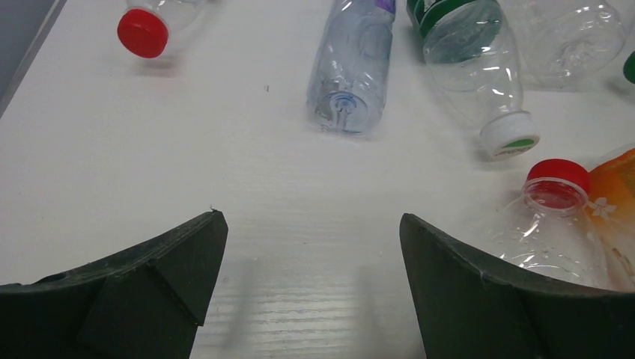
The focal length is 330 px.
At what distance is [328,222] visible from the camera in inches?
8.36

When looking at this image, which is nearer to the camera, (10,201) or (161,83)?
(10,201)

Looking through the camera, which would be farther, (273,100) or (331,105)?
(273,100)

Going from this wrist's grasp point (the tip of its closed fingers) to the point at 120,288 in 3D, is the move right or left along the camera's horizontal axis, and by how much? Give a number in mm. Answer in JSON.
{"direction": "left", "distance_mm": 41}

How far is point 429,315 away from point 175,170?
0.611 ft

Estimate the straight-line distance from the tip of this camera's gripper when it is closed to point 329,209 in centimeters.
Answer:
6.8

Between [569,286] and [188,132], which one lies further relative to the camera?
[188,132]

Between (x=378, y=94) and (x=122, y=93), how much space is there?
0.646ft

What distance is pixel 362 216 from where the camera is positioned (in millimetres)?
216

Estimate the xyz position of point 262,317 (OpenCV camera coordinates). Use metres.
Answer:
(-0.034, 0.076, 0.183)

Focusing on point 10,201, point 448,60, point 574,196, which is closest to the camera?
point 574,196

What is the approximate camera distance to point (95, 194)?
0.21 m

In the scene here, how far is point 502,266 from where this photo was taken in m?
0.09

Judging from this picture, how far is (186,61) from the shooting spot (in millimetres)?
272

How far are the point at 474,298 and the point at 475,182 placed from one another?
0.575 ft

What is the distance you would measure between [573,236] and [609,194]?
0.04 meters

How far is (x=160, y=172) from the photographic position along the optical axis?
0.22m

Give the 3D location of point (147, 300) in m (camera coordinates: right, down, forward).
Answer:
(-0.046, 0.031, 0.085)

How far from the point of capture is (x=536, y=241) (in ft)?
0.70

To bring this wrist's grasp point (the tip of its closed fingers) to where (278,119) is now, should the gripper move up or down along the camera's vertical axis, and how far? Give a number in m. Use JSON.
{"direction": "up", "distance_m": 0.065}

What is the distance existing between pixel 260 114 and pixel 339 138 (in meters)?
0.06

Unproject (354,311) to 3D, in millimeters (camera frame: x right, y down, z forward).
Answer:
(19, 74, 188)

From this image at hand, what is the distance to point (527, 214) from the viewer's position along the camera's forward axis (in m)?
0.22

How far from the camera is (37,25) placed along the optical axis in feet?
0.94

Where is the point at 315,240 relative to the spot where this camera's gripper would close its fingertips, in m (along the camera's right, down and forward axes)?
(0.001, 0.020, 0.057)

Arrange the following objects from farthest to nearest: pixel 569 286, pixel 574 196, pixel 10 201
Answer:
pixel 10 201 > pixel 574 196 > pixel 569 286

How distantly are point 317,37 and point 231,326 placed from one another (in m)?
0.25
